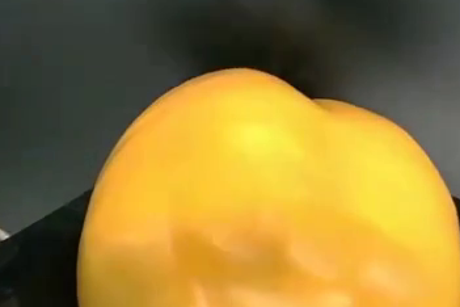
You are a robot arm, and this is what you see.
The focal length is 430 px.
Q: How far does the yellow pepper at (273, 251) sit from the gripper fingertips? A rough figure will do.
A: roughly 5 centimeters
